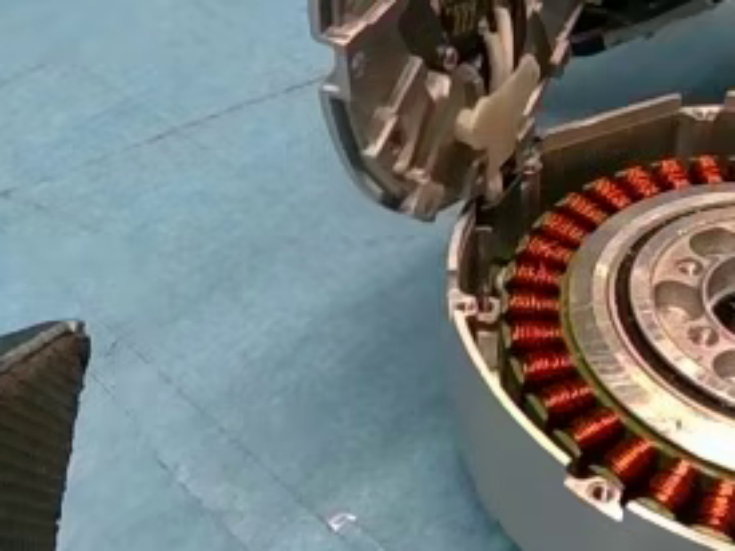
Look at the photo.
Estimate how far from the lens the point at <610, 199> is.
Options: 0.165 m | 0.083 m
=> 0.165 m
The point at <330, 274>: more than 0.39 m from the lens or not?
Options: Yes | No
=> No
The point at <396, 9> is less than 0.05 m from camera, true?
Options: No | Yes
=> No
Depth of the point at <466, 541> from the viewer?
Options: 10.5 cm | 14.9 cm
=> 14.9 cm
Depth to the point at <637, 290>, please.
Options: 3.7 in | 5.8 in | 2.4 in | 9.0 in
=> 5.8 in
